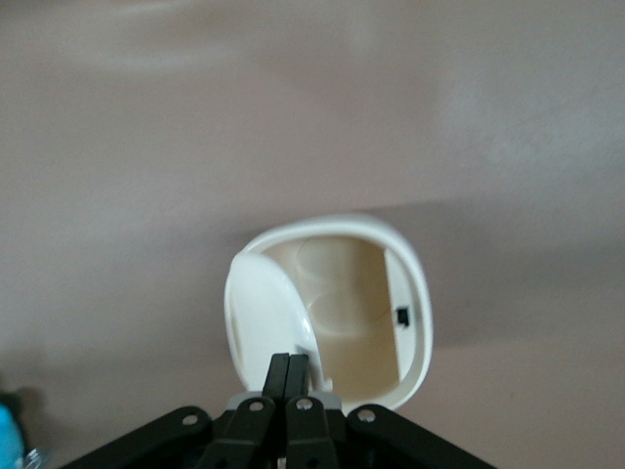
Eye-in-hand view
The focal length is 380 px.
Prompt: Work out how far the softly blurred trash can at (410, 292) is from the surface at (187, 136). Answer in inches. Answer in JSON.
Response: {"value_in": 11.0}

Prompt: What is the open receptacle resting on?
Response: A plain, light greyish-brown surface

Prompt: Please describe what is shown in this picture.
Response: A black gripper is positioned at a white, rounded, partly open container that rests on a plain, light greyish-brown surface, with part of a blue object visible at the lower left.

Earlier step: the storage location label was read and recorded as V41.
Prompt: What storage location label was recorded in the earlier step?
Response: V41

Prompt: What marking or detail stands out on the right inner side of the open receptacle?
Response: There is a small, dark, roughly rectangular detail on it.

